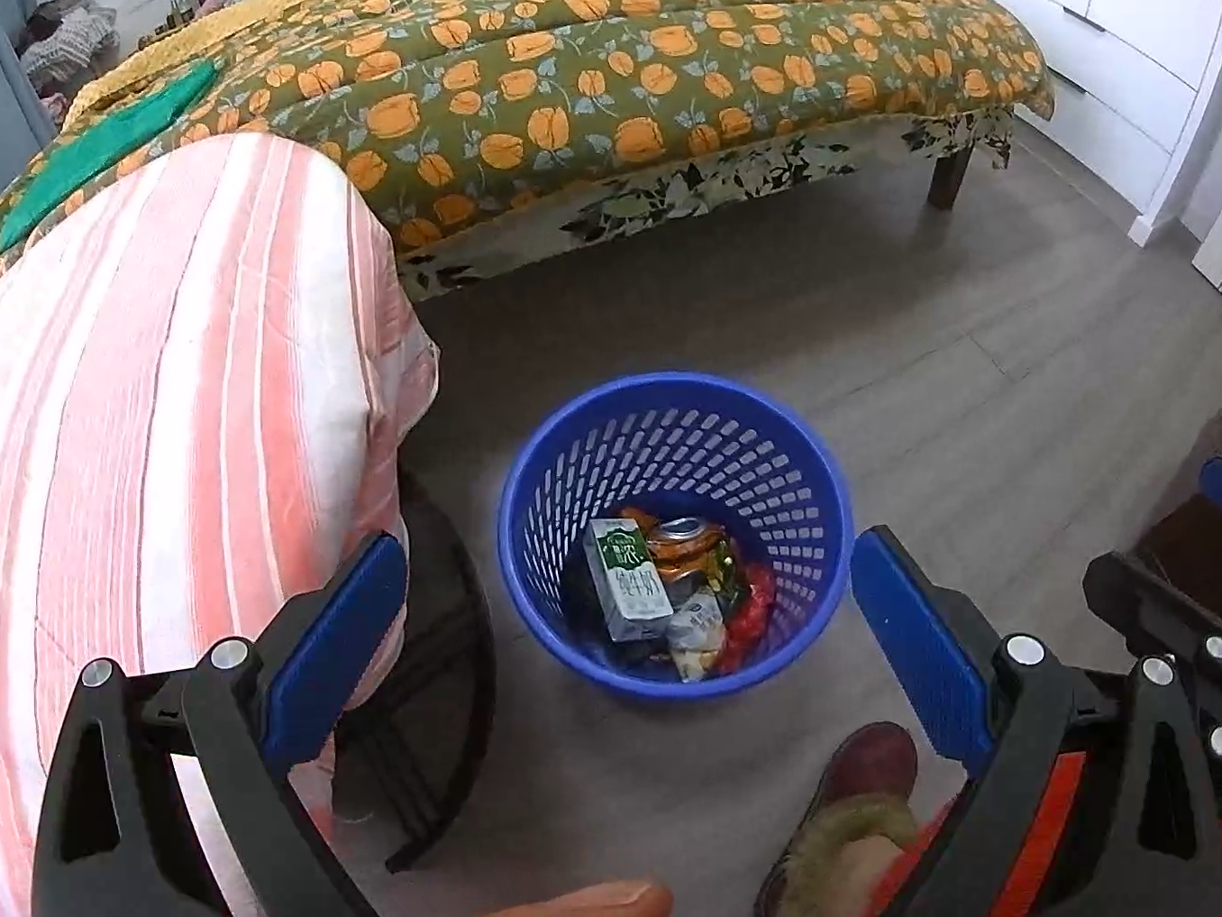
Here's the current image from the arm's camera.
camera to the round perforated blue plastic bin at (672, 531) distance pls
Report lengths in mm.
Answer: 554 millimeters
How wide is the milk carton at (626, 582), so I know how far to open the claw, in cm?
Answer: 5.8 centimeters
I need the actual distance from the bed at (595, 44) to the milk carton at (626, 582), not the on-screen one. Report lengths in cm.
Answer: 52.4 centimeters
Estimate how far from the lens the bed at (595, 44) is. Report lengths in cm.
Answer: 48.5 centimeters
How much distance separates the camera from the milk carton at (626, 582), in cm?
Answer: 47.0 centimeters
